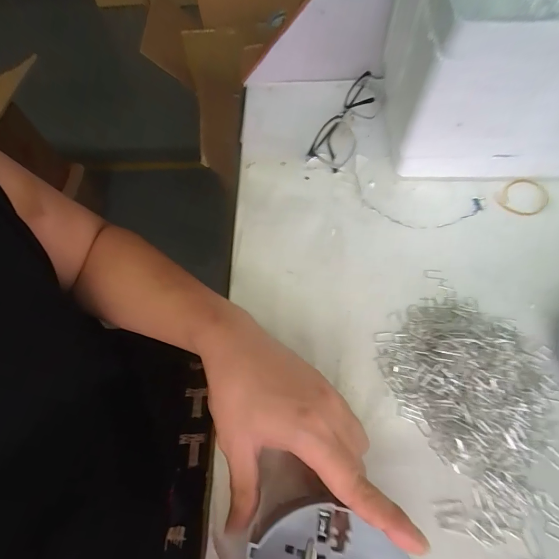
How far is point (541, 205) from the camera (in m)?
0.341
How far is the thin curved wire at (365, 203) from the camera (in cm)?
34.6
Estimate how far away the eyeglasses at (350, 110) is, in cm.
38.0
